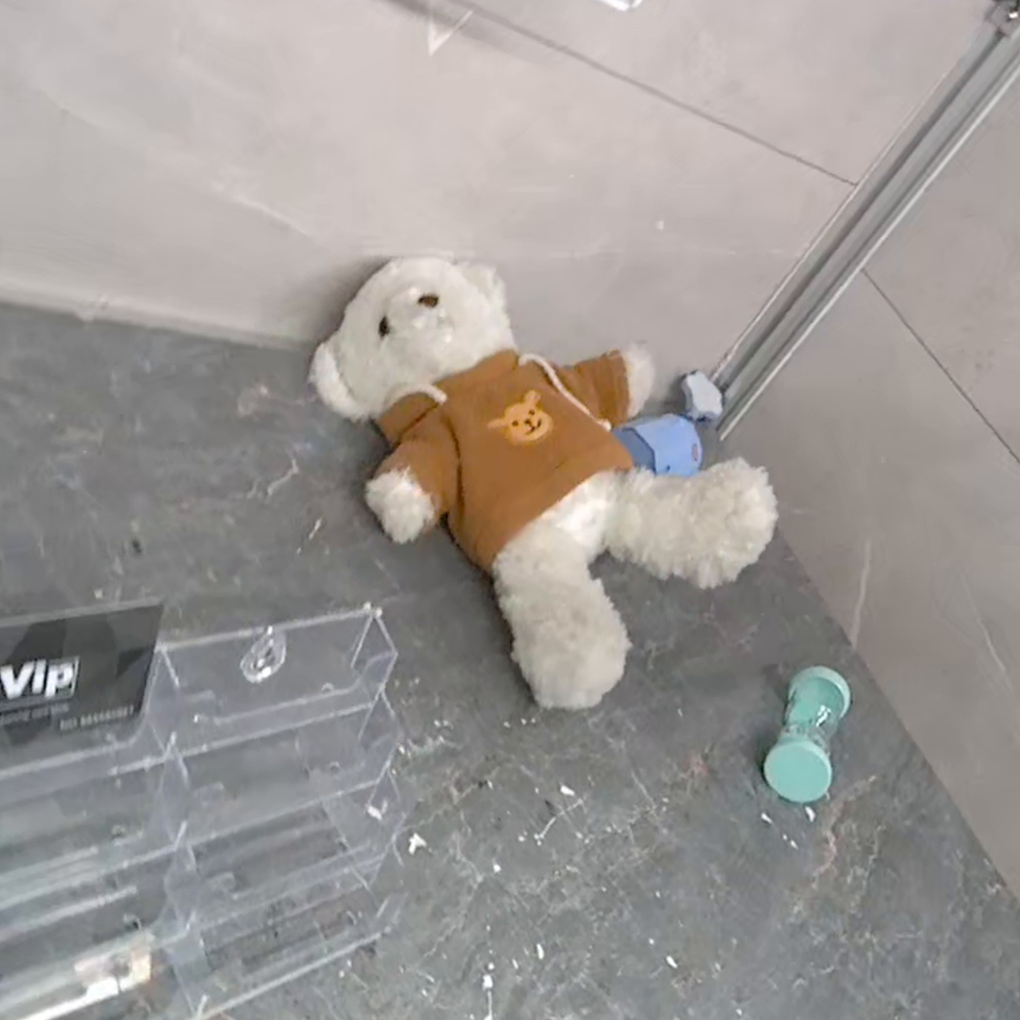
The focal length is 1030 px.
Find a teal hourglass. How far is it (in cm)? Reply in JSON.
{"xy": [806, 736], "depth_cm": 68.6}
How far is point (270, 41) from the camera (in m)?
0.57
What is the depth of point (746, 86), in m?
0.74
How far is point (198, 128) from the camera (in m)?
0.59
